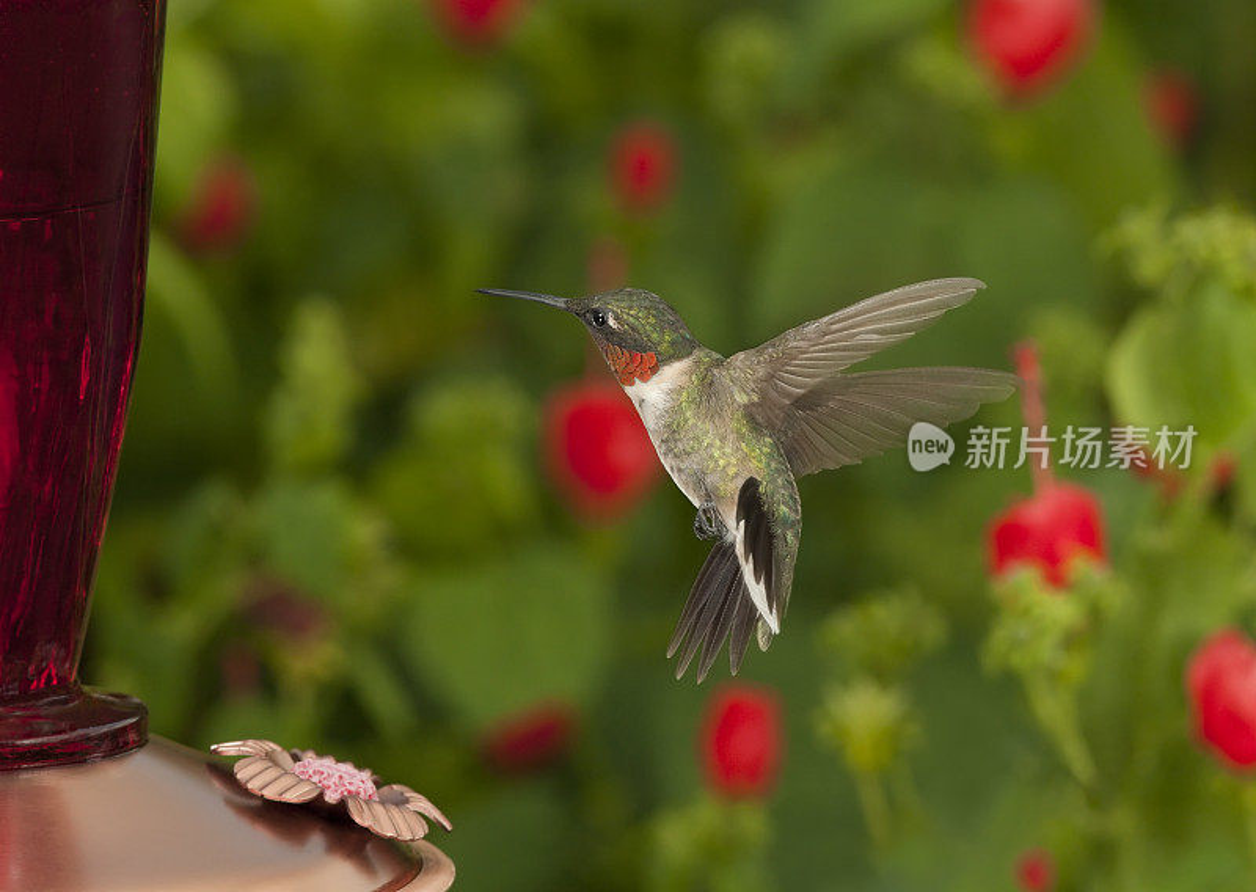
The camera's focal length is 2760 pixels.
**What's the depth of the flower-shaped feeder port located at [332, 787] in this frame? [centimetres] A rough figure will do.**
49 centimetres

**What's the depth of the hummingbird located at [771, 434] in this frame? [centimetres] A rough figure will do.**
41 centimetres

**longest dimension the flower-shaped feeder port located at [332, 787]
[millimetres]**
45 millimetres

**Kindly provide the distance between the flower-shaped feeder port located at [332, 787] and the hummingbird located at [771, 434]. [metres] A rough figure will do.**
0.12 metres

